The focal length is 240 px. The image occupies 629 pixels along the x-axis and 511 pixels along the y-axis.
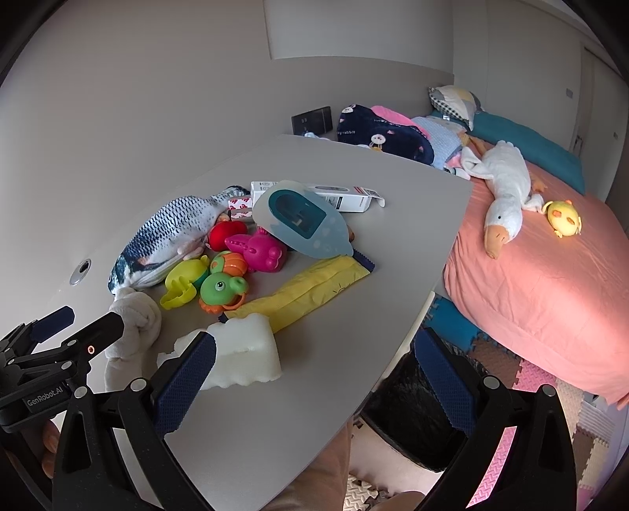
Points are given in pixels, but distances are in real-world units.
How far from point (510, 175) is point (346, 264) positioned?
981 mm

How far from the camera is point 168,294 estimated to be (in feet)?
0.71

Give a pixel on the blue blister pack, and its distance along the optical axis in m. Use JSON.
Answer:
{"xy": [306, 216], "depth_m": 0.241}

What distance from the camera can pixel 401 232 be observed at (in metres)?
0.28

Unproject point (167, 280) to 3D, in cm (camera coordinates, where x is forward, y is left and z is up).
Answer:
(22.3, 15.7, -1.8)

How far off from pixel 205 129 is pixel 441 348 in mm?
549

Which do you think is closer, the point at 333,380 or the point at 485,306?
the point at 333,380

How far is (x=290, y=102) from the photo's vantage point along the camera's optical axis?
1.813 feet

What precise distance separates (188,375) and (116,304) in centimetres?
15.6

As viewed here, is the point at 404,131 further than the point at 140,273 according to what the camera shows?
Yes

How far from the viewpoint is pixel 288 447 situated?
5.48 inches

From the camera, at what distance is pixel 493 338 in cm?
80.2

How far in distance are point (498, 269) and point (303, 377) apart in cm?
79.8

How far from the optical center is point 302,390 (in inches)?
6.68

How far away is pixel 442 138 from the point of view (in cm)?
84.0

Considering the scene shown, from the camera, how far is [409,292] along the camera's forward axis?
0.22 meters

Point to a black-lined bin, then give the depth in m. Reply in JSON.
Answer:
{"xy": [416, 424], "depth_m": 0.643}

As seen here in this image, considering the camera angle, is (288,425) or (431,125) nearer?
(288,425)

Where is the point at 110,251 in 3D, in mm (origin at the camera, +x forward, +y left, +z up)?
(316, 364, 23)
